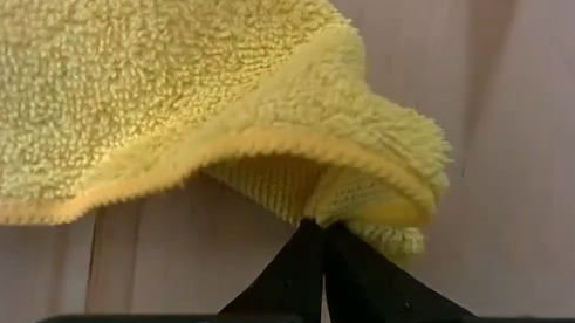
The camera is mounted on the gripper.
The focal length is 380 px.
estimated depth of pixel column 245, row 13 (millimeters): 97
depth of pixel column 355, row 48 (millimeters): 95
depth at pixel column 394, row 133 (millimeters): 91
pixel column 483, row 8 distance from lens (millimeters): 110
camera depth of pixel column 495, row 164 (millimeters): 112
